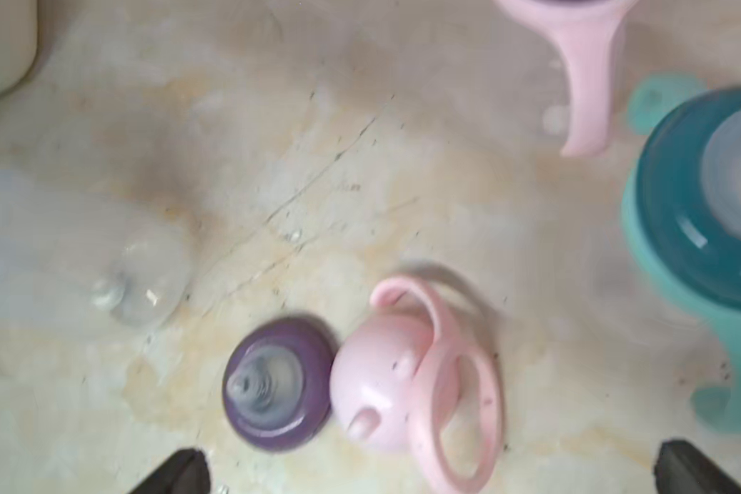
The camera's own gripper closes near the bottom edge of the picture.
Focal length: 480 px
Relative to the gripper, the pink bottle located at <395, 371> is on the left.
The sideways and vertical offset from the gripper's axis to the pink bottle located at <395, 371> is 16 mm to the left and 77 mm down.
